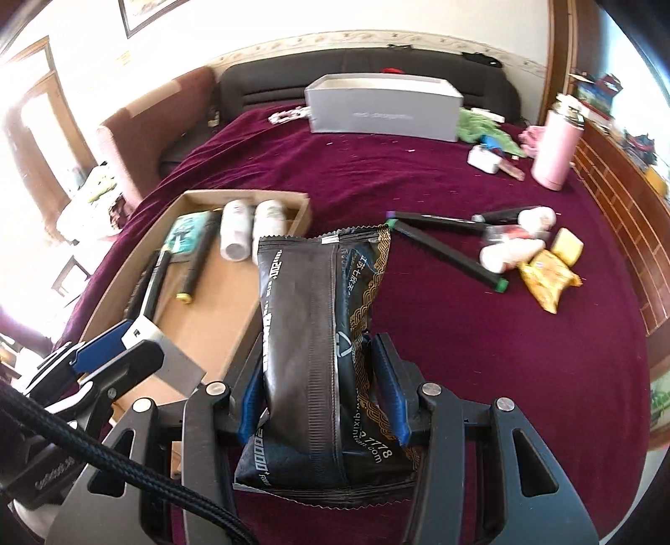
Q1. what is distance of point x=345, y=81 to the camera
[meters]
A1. ~0.476 meters

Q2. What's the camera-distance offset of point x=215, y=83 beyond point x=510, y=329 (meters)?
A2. ~1.096 meters

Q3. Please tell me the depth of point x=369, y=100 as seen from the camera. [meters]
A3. ~0.371 meters

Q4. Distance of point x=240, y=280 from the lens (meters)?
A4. ~0.256 meters

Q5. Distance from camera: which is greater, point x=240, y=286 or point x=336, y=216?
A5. point x=336, y=216

